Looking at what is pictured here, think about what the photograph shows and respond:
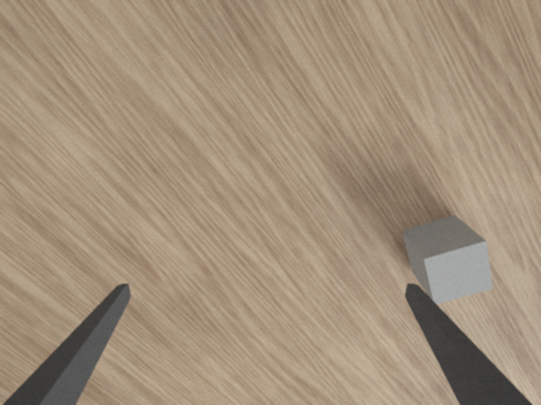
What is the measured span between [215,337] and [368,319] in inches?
3.27

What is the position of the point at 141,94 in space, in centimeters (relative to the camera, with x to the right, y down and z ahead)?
(-5.1, -4.3, 13.1)

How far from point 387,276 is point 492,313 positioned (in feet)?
0.204

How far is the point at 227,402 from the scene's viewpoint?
200 mm

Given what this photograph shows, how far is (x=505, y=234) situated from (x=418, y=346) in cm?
7.6

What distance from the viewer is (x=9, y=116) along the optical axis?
135 millimetres

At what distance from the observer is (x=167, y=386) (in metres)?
0.195

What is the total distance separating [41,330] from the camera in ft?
0.588

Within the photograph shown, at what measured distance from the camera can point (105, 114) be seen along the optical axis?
0.442 feet

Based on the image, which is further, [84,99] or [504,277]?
[504,277]

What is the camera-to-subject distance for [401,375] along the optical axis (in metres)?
0.190

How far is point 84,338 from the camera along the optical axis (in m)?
0.068

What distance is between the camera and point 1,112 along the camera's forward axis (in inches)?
5.30

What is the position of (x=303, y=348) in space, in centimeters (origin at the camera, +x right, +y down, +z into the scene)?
(1.8, 8.1, 18.3)

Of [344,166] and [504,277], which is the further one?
[504,277]

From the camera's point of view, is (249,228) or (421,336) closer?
(249,228)

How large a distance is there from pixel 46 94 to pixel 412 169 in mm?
154
